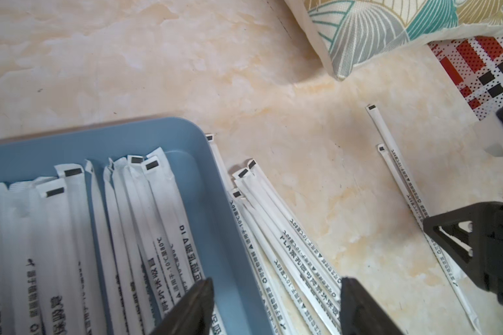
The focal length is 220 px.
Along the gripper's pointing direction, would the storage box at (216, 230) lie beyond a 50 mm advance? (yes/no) Yes
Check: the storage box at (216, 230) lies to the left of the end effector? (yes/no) Yes
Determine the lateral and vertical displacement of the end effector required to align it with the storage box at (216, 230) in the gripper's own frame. Left by 49 mm, then down by 44 mm
